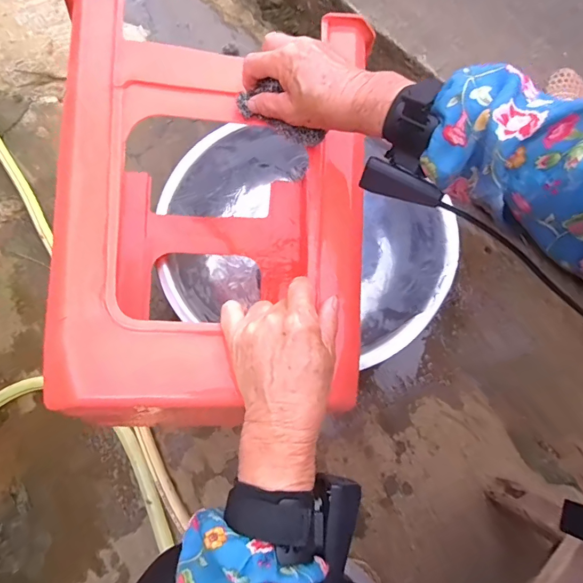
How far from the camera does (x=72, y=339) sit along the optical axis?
32.5 centimetres

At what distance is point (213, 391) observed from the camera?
34.2 cm

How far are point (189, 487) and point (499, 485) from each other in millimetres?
508

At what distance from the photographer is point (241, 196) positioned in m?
0.729

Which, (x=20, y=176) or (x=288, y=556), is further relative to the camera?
(x=20, y=176)

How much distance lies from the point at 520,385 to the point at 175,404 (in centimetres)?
69.6

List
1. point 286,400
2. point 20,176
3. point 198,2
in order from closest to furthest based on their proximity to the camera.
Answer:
1. point 286,400
2. point 20,176
3. point 198,2

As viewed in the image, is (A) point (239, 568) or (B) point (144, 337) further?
(B) point (144, 337)

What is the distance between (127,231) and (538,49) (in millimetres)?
811

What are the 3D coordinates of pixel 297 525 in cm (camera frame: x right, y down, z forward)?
(0.2, 14.5, 27.1)

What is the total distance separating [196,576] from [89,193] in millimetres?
308

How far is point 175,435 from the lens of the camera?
0.740m

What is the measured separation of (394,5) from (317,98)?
65.4cm

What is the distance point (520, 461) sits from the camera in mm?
754

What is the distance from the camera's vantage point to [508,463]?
75.0cm

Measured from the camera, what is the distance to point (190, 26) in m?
1.044

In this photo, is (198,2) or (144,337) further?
(198,2)

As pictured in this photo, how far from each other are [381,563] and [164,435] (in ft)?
1.325

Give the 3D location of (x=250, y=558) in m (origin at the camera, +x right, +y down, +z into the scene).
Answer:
(-0.026, 0.160, 0.261)

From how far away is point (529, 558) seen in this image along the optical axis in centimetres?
70.1

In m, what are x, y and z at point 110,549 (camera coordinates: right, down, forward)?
(-0.296, 0.415, 0.681)

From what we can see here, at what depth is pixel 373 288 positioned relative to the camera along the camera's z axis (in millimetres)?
784

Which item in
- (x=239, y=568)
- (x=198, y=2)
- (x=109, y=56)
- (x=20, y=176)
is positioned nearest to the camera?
(x=239, y=568)
